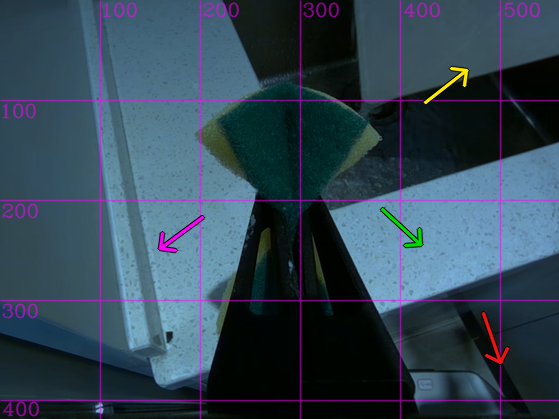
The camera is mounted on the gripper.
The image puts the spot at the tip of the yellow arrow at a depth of 45.8 centimetres.
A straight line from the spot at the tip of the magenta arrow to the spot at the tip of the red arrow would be 97.9 centimetres long.
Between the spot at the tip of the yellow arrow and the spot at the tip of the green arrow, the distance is 24.1 centimetres.
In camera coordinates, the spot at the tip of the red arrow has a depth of 97.1 centimetres.
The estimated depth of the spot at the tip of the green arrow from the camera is 34.7 centimetres.
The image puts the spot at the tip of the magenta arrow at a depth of 33.1 centimetres.
